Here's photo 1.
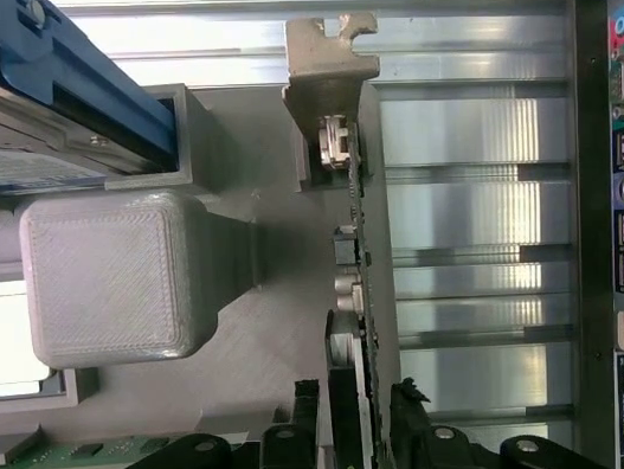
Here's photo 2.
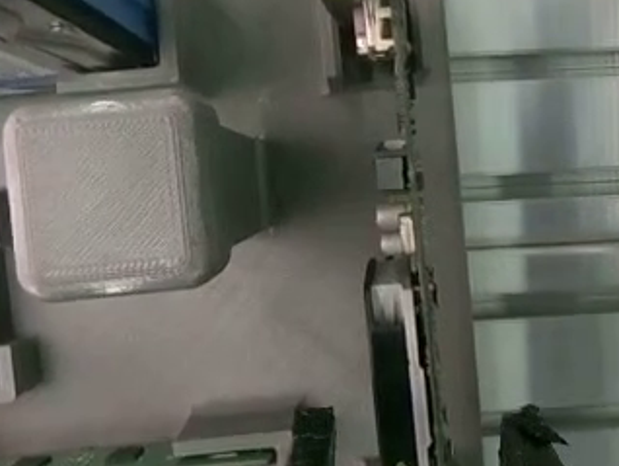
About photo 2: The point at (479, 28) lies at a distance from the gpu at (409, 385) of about 13.0 cm.
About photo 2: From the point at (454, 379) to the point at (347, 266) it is 5.1 cm.
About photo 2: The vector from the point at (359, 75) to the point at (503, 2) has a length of 5.8 cm.
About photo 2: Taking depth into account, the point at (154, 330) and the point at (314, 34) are 10.9 cm apart.
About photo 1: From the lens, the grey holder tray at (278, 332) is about 21.8 cm away.
